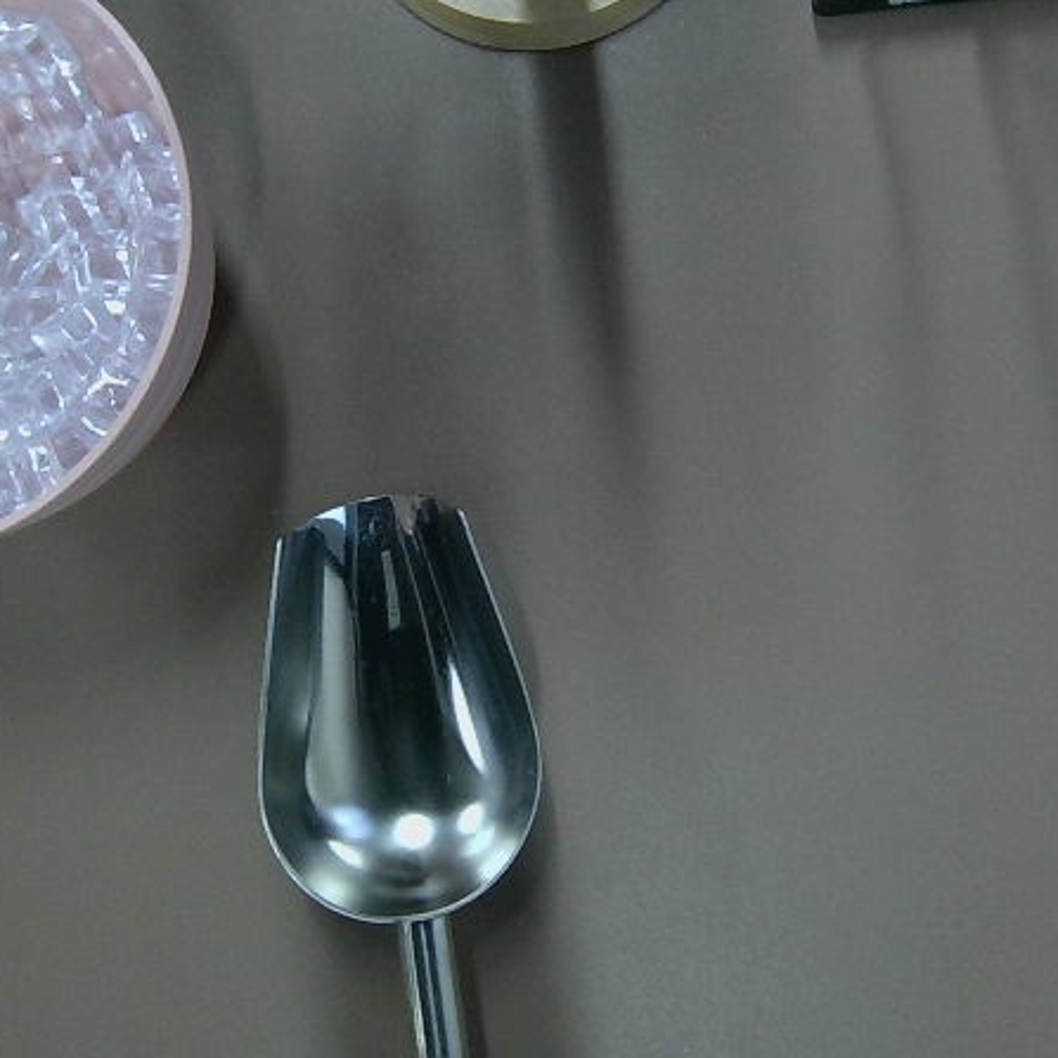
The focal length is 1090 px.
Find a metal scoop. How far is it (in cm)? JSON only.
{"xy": [401, 749], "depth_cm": 38.2}
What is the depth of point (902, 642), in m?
0.393
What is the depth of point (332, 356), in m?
0.421
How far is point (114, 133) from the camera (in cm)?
38.2
